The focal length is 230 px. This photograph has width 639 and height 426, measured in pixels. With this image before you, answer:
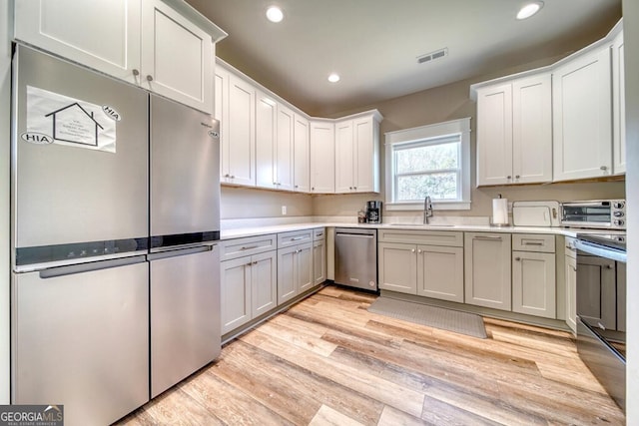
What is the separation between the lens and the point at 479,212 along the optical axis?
9.64 ft

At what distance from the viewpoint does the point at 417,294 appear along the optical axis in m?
2.70

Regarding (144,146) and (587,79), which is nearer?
(144,146)

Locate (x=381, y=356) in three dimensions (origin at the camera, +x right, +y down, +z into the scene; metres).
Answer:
(0.47, 1.08, 1.74)

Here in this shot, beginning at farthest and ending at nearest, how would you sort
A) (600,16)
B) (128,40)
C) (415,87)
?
(415,87)
(600,16)
(128,40)

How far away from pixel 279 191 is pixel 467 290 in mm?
2528

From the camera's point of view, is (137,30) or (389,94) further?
(389,94)

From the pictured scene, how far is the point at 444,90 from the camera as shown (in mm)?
3129

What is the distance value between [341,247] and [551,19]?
3.05 m

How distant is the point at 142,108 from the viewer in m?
1.27

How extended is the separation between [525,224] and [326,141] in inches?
107

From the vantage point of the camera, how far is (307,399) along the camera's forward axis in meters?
1.35

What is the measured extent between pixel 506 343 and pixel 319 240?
2.11 m

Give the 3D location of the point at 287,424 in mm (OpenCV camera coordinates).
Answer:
(-167, 1090, 1188)

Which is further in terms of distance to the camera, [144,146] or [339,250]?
[339,250]

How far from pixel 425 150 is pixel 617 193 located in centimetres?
188

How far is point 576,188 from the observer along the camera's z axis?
7.92 feet

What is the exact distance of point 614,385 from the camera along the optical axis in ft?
4.26

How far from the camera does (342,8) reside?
6.39ft

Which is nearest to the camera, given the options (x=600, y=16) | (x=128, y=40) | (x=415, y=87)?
(x=128, y=40)

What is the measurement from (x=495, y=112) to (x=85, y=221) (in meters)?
3.58

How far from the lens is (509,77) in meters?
2.47

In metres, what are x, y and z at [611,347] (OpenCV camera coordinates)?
(1.67, 0.77, 1.32)
